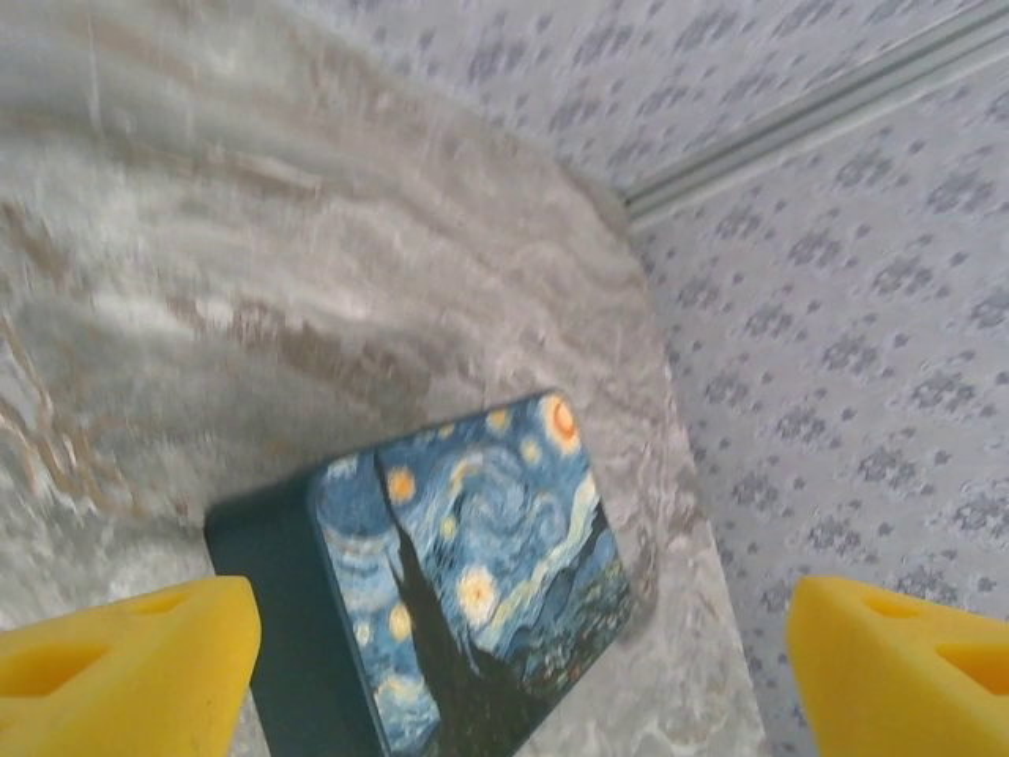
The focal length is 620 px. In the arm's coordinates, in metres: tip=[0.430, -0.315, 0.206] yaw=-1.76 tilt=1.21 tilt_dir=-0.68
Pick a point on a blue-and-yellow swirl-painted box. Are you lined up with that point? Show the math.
Blue-and-yellow swirl-painted box: at (435, 571)
Going straight down, the gripper lands at: (67, 674)
Gap right in the image ≈ 0.085 m
Gap up in the image ≈ 0.038 m
Image right, in the arm's axes = (cos(yaw), sin(yaw)) = (cos(-1.76), sin(-1.76)) = (-0.188, -0.982)
Image up, in the arm's axes = (-sin(yaw), cos(yaw)) = (0.982, -0.188)
Move = gap right × image right + gap up × image up = 0.085 × (-0.188, -0.982) + 0.038 × (0.982, -0.188) = (0.021, -0.091) m
New position = tip + move = (0.430, -0.315) + (0.021, -0.091) = (0.451, -0.406) m
Distance to move = √(0.021² + (-0.091)²) = 0.093 m
Lined up (within 0.02 m)? 0.093 ≥ 0.02, so no
